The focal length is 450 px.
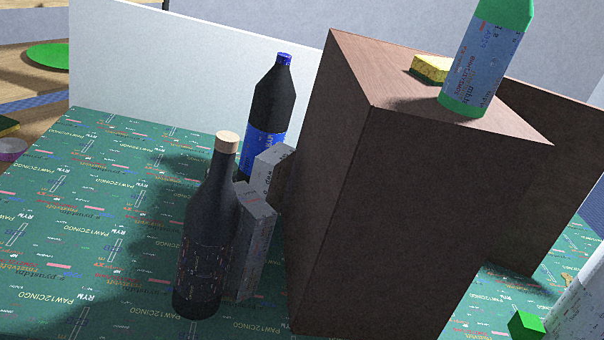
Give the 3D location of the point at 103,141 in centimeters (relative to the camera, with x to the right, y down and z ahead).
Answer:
(-45.8, -6.6, 104.2)

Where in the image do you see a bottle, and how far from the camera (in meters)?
[208,235], 0.604 meters

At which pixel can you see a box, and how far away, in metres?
[249,243], 0.671 metres

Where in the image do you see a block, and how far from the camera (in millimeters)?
[526, 328], 801 millimeters

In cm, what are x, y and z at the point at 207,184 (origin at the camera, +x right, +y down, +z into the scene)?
(-12.4, 1.9, 59.3)

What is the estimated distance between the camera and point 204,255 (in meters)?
0.621

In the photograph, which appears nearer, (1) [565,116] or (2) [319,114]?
(2) [319,114]

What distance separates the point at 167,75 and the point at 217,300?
0.646 metres

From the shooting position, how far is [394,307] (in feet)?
2.291

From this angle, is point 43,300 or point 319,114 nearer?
point 43,300

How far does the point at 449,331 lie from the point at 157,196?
61.7 centimetres

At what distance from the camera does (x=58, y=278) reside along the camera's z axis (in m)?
0.689

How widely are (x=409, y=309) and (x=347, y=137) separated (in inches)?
12.05

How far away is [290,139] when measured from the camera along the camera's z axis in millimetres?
1224

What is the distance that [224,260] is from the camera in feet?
2.112

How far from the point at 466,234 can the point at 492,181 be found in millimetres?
90

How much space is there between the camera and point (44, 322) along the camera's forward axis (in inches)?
24.49

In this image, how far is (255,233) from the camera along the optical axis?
66.4 cm

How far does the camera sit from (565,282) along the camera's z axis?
1.029m

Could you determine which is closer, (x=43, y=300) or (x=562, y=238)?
(x=43, y=300)
